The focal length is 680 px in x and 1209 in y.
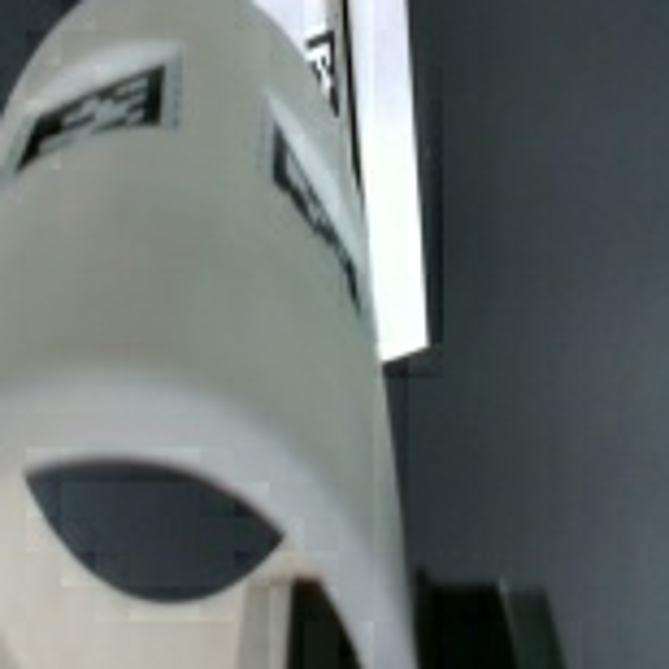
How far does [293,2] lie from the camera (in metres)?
0.216

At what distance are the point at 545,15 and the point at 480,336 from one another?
8.3cm

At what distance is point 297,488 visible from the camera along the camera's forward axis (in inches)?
3.14

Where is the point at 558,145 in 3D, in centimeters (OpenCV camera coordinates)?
(9.7, -4.6, 29.4)

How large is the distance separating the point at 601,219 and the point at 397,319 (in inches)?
3.94

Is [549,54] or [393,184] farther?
[549,54]

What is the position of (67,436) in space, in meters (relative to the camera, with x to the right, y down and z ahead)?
(-0.028, 0.006, 0.074)

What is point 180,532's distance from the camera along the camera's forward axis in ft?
1.057

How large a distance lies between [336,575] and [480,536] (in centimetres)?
25.9

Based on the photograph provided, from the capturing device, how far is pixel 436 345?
0.310m

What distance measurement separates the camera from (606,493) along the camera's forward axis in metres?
0.329

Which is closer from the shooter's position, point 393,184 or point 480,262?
point 393,184

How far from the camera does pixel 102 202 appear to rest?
0.088 m

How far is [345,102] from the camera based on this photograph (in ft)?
0.902

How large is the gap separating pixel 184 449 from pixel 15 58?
240 mm

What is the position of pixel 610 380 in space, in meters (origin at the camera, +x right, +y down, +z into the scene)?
(0.128, 0.012, 0.317)

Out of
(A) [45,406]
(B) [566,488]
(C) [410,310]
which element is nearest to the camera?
(A) [45,406]

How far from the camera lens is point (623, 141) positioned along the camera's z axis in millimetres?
295

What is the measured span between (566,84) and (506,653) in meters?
0.222

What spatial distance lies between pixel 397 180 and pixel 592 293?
0.105 metres

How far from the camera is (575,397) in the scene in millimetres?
318

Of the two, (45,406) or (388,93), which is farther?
(388,93)

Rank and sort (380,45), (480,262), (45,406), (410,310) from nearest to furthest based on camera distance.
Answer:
1. (45,406)
2. (380,45)
3. (410,310)
4. (480,262)
